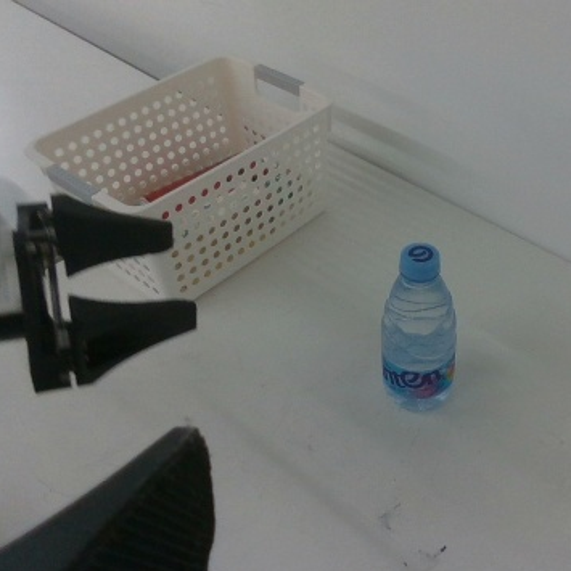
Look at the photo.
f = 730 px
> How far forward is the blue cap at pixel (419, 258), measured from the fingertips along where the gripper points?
42.2 cm
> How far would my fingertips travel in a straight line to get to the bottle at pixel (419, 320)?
44.5 cm
